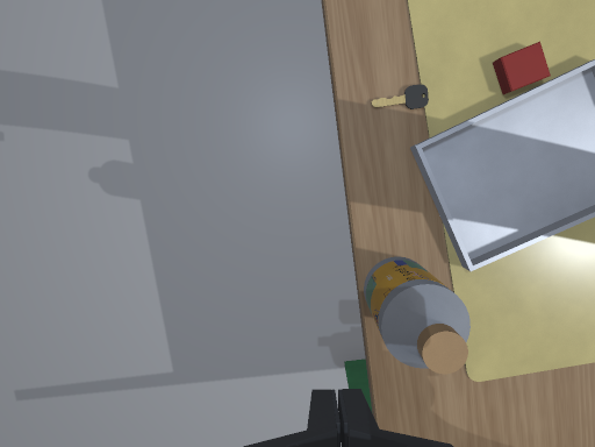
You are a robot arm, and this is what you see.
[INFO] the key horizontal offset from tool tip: Right: 8.8 centimeters
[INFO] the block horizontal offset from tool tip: Right: 18.4 centimeters
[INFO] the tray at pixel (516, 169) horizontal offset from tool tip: Right: 19.5 centimeters
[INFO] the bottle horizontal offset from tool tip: Right: 7.1 centimeters
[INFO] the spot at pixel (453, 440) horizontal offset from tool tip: Right: 15.2 centimeters
